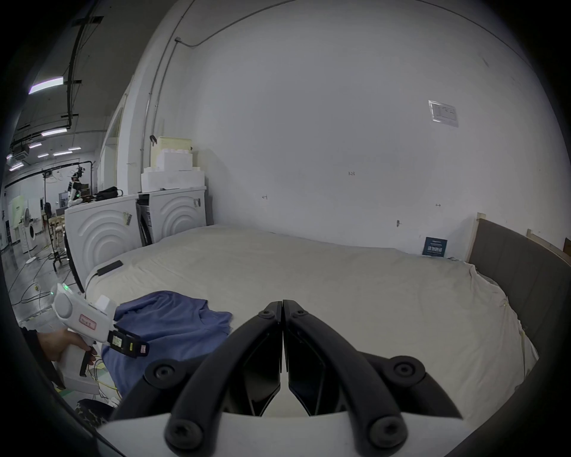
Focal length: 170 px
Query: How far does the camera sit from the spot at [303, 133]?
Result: about 42.1 inches
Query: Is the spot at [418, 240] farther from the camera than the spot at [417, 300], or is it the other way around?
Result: the spot at [418, 240]
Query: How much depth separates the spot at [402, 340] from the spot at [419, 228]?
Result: about 22.1 inches
